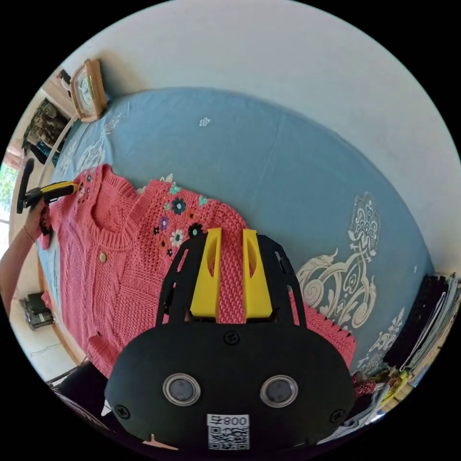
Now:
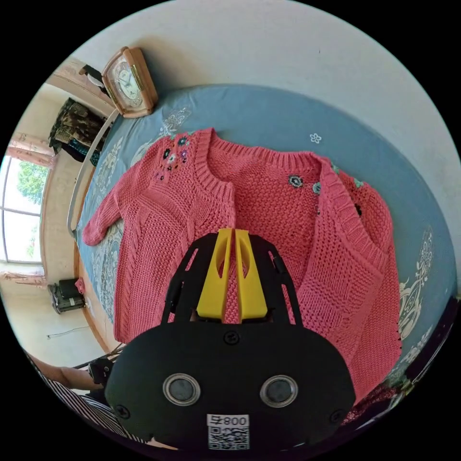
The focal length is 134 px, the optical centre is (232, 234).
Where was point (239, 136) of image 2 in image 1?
[144, 132]
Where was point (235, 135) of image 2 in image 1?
[142, 132]
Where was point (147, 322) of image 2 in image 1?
[81, 298]
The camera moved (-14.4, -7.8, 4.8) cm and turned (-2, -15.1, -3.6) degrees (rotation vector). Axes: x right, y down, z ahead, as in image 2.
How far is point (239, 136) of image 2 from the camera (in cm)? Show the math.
Match in image 1: (144, 132)
Lens distortion: too large to triangulate
Depth by eye ≈ 21.5 cm
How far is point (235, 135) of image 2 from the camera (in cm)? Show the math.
Match in image 1: (142, 132)
Lens distortion: too large to triangulate
Depth by eye ≈ 21.8 cm
